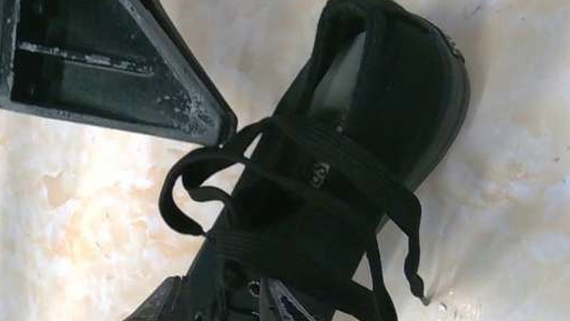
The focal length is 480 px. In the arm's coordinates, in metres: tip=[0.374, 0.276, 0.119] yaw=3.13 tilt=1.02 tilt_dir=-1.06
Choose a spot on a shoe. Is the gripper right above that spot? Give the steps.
Shoe: at (356, 134)
Spot straight below the gripper: (359, 256)
Error right in the image ≈ 0.026 m
Error up in the image ≈ 0.048 m
Image right, in the arm's axes = (cos(yaw), sin(yaw)) = (cos(3.13), sin(3.13)) = (-1.000, 0.012)
Image up, in the arm's axes = (-sin(yaw), cos(yaw)) = (-0.012, -1.000)
Move = error right × image right + error up × image up = 0.026 × (-1.000, 0.012) + 0.048 × (-0.012, -1.000) = (-0.027, -0.048) m
Goal = tip + move = (0.374, 0.276) + (-0.027, -0.048) = (0.347, 0.228) m
Distance to move = √((-0.027)² + (-0.048)²) = 0.055 m
Lined up (within 0.02 m)? 0.055 ≥ 0.02, so no
